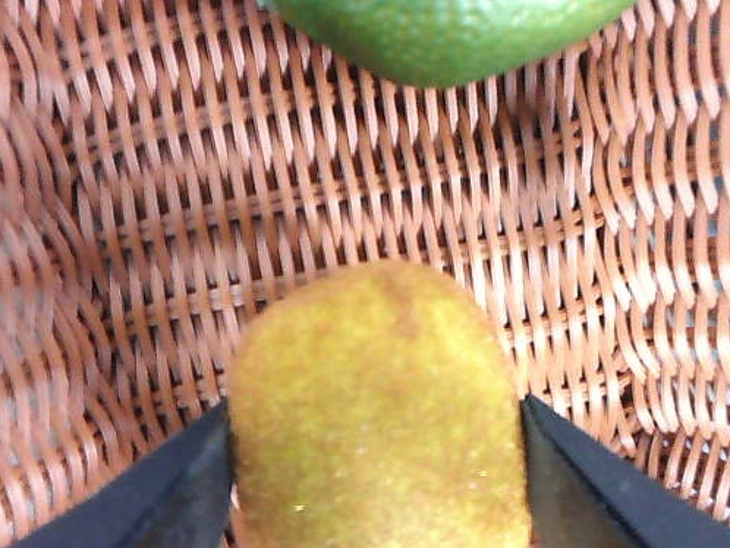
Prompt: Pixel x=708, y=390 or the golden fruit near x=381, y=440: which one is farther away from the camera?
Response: pixel x=708, y=390

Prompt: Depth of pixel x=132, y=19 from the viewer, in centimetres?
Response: roughly 15.7 cm

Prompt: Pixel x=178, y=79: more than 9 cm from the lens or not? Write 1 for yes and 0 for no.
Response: 1

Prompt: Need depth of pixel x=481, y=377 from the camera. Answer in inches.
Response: roughly 4.4 in

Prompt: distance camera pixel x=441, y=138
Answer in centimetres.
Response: roughly 16.7 cm

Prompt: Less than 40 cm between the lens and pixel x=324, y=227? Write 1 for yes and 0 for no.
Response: 1

